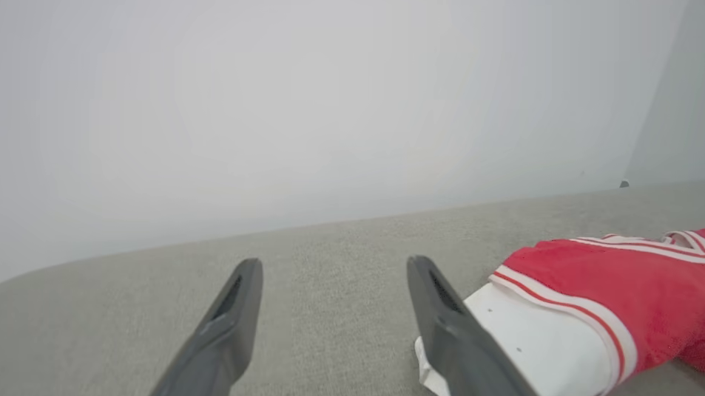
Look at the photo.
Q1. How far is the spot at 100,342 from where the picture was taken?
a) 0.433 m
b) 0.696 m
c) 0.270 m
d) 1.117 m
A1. c

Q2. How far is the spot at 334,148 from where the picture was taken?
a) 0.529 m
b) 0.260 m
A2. a

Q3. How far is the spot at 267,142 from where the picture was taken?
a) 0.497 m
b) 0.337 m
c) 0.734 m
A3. a

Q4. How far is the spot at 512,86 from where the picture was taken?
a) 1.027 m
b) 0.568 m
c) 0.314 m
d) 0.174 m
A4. b

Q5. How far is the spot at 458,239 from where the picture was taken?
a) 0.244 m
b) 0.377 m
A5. b

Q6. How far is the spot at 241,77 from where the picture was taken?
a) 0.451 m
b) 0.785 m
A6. a

